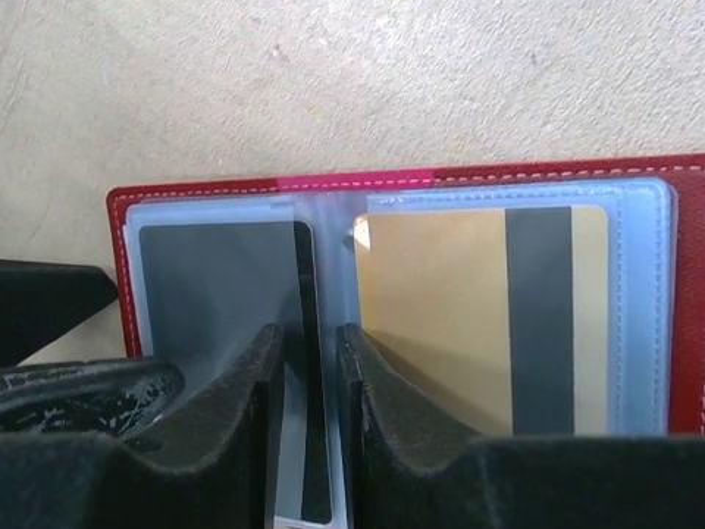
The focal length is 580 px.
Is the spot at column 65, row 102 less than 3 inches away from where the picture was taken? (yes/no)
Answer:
no
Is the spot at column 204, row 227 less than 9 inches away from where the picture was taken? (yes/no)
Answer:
yes
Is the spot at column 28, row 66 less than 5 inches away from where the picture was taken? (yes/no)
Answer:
no
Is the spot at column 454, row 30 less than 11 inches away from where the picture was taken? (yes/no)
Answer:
yes
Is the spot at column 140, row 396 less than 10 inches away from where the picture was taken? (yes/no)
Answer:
yes
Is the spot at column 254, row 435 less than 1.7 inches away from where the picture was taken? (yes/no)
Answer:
no
